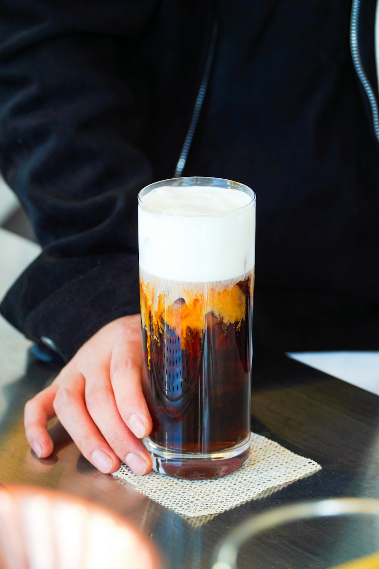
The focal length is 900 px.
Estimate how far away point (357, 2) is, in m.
0.679
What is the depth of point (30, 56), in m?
0.676
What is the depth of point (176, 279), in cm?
44.2
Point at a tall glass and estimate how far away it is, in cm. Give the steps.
Pixel: (197, 323)
Edge pixels: (194, 177), (199, 478)
Apparent size = sqrt((199 - 194)**2 + (478 - 177)**2) = 301 px
Real size ~ 15.1 cm
Distance = focal length * real size / apparent size = 900 * 15.1 / 301 = 45.1 cm
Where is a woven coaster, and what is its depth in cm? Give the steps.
Pixel: (229, 488)
Edge pixels: (115, 475), (319, 465)
Apparent size = sqrt((319 - 115)**2 + (475 - 465)**2) = 204 px
Real size ~ 10.7 cm
Distance = focal length * real size / apparent size = 900 * 10.7 / 204 = 47.2 cm
